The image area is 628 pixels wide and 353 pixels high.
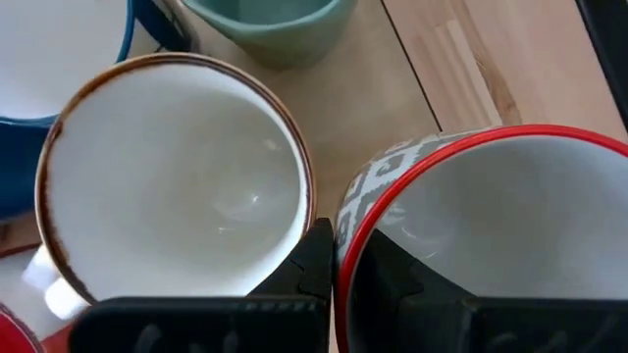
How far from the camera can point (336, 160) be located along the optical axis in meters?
0.265

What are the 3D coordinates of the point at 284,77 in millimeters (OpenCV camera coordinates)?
(-26, -83, 260)

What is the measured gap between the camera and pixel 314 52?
9.55 inches

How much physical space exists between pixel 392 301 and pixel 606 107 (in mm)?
306

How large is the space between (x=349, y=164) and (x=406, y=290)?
207 mm

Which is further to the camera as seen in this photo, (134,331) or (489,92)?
(489,92)

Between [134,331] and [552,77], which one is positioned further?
[552,77]

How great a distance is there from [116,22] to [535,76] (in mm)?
339

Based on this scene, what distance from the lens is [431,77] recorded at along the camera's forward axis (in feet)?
0.843

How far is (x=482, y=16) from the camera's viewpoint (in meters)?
0.251

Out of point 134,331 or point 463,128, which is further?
point 463,128

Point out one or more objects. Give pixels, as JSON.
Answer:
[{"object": "brown-rimmed white mug", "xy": [177, 186]}]

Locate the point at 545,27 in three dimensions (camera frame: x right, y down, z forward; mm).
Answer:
(183, -121, 251)

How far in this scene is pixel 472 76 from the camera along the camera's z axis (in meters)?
0.256

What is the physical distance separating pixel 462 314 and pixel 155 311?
0.117 ft

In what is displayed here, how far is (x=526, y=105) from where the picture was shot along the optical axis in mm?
257

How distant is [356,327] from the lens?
0.085 metres

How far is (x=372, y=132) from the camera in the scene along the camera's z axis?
0.262m
